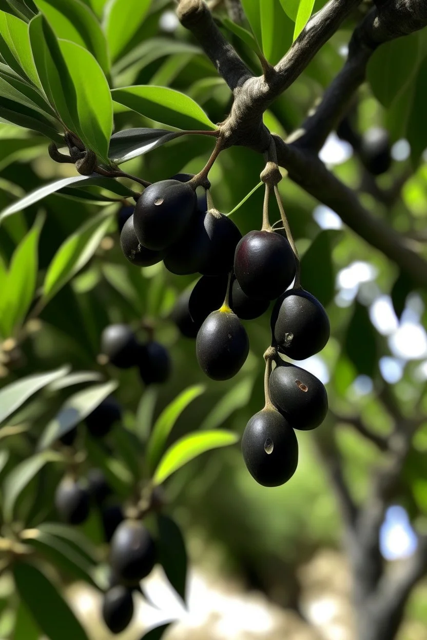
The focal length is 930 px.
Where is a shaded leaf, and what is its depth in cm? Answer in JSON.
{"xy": [163, 107], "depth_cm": 28.1}
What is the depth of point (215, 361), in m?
0.264
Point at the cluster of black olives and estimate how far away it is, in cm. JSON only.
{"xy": [235, 302], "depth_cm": 27.9}
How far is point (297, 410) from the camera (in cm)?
25.5
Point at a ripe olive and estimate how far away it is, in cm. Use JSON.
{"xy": [270, 448], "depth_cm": 25.4}
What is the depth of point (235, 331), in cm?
26.4
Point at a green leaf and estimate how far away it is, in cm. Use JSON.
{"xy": [90, 97], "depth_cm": 26.9}
